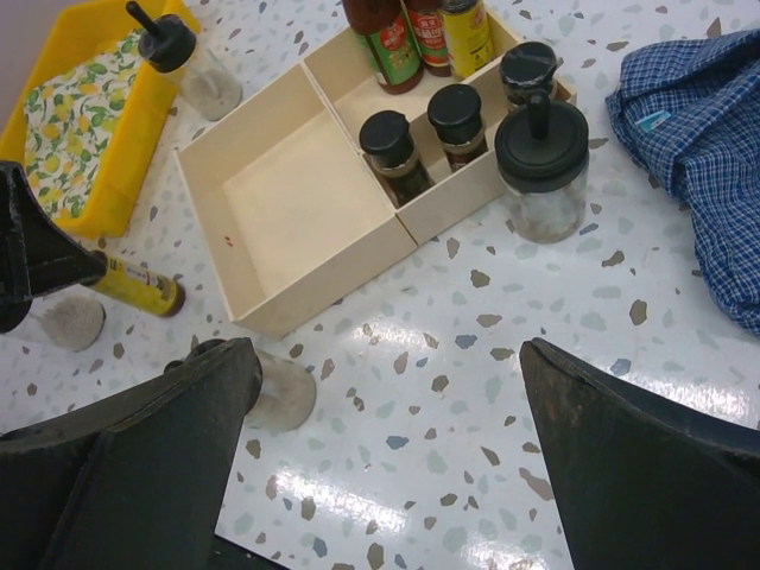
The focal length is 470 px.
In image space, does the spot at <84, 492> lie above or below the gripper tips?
below

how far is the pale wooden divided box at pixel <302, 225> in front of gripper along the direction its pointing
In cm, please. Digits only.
29.3

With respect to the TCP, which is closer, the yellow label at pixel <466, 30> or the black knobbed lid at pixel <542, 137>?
black knobbed lid

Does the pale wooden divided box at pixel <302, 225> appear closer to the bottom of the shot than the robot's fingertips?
no

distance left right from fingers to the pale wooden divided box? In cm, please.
left by 9.2

